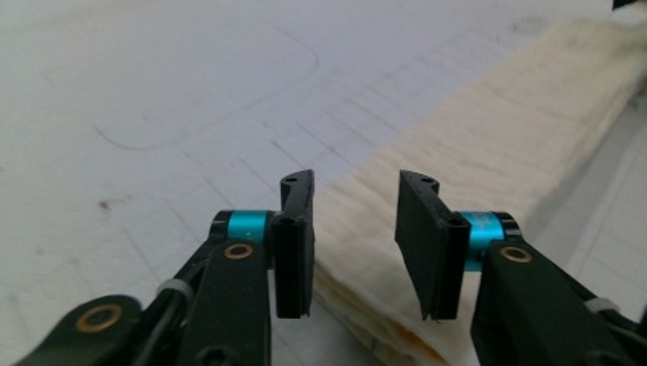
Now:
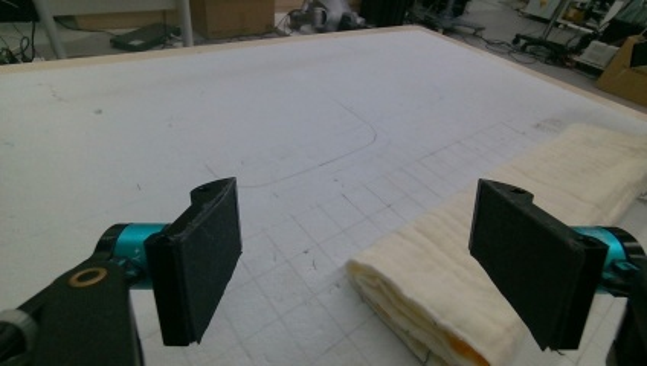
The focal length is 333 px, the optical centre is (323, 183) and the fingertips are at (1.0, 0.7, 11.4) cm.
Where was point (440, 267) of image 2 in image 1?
[387, 228]
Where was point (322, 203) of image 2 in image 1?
[247, 157]
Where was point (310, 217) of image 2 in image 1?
[230, 177]
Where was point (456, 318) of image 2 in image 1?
[403, 302]
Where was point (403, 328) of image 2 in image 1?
[341, 313]
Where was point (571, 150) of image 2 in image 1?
[552, 56]
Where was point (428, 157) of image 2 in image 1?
[382, 81]
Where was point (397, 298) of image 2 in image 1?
[329, 278]
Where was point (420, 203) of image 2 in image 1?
[370, 140]
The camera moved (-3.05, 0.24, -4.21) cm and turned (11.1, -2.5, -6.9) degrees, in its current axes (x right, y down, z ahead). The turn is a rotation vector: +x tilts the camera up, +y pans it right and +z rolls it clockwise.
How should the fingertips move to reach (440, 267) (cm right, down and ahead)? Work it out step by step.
Match in image 1: (387, 228)
Lens distortion: small
Corrected for the turn = (387, 228) rotated by (-11.1, 2.5, 6.9) degrees = (395, 306)
Parallax in x = 395 − 440 = -45 px
Pixels from centre = 395 − 323 = 72 px
Depth = (focal length × move right − pixels from centre × move ahead) ÷ parallax = (333 × (-3.05) − 72 × (-4.21)) ÷ (-45) = (-1015.65 − (-303.12)) ÷ (-45) = -712.53 ÷ (-45) = 15.8 cm
Right of the camera = (x − centre x) × depth ÷ focal length = (440 − 323) × 15.8 ÷ 333 = 5.6 cm
Down from the camera = (y − centre y) × depth ÷ focal length = (267 − 183) × 15.8 ÷ 333 = 4.0 cm
From the fingertips = (right, down, depth) − fingertips = (5.6, 4.0, 15.8) − (1.0, 0.7, 11.4) = (4.6, 3.3, 4.4) cm
Would closing now pinch that exact spot? no
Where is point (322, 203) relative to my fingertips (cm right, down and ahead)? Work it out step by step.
Match in image 1: (247, 157)
Lens distortion: small
Corrected for the turn = (247, 157) rotated by (-11.1, 2.5, 6.9) degrees = (262, 213)
Parallax in x = 262 − 322 = -60 px
Pixels from centre = 262 − 323 = -61 px
Depth = (focal length × move right − pixels from centre × move ahead) ÷ parallax = (333 × (-3.05) − (-61) × (-4.21)) ÷ (-60) = (-1015.65 − 256.81) ÷ (-60) = -1272.46 ÷ (-60) = 21.2 cm
Right of the camera = (x − centre x) × depth ÷ focal length = (322 − 323) × 21.2 ÷ 333 = -0.1 cm
Down from the camera = (y − centre y) × depth ÷ focal length = (203 − 183) × 21.2 ÷ 333 = 1.3 cm
From the fingertips = (right, down, depth) − fingertips = (-0.1, 1.3, 21.2) − (1.0, 0.7, 11.4) = (-1.1, 0.6, 9.8) cm
Would closing now pinch that exact spot? no
